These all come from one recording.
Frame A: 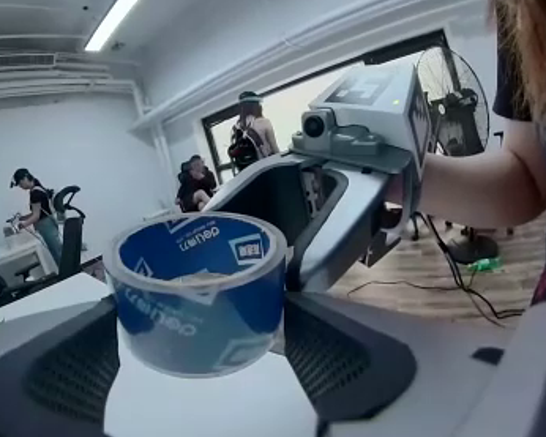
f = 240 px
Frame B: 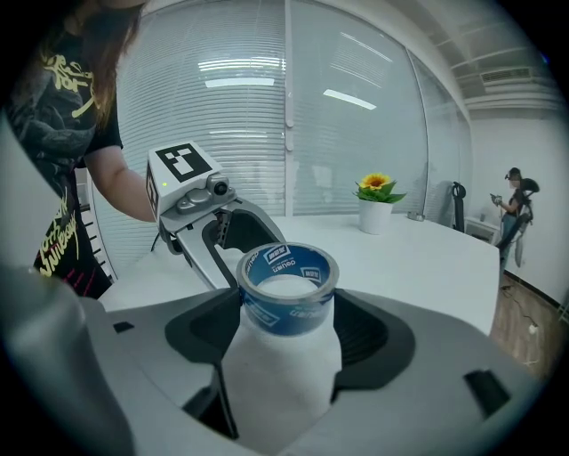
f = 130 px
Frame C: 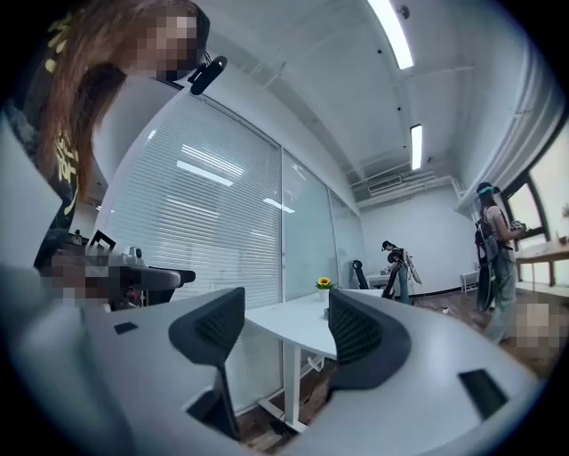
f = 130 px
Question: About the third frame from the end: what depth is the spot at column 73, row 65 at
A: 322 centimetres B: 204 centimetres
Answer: B

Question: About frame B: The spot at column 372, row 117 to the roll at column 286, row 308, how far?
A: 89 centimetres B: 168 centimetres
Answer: A

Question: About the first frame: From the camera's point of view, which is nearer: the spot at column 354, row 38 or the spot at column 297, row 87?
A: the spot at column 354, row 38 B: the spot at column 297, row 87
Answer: A

